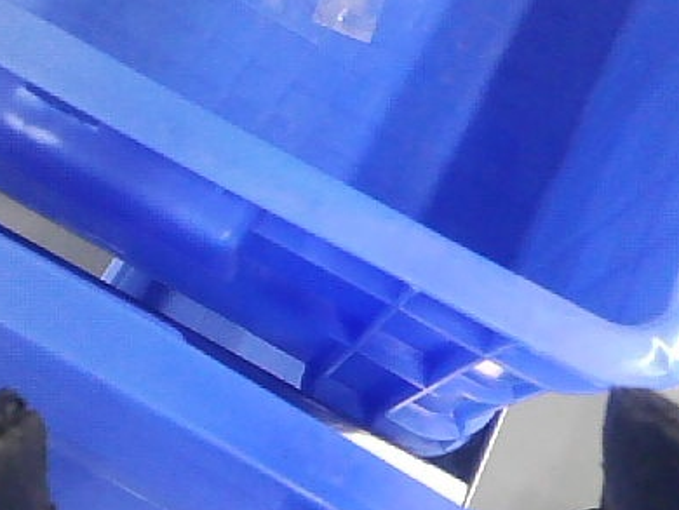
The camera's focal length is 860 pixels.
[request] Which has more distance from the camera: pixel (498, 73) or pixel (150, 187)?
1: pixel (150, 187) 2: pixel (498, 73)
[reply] 2
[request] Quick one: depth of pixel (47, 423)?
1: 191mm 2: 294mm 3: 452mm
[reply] 2
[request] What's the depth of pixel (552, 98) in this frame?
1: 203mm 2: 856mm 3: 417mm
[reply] 3
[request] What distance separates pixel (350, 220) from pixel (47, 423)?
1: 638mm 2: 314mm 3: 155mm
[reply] 3
